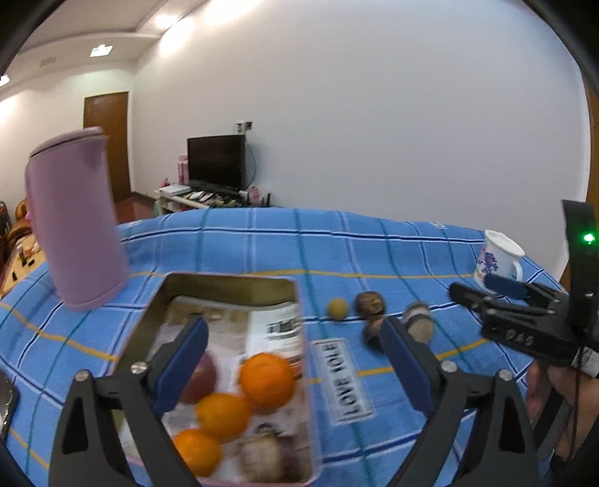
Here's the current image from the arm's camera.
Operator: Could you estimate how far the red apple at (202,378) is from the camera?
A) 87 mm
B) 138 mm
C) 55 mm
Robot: B
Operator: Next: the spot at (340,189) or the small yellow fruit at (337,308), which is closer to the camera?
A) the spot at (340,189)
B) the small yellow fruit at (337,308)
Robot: B
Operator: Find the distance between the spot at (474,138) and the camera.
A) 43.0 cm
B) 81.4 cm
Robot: B
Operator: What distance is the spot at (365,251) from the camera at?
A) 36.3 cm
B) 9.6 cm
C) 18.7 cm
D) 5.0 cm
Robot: A
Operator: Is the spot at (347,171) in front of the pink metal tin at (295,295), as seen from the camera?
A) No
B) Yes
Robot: A
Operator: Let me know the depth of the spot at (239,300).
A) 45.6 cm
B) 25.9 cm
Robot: B
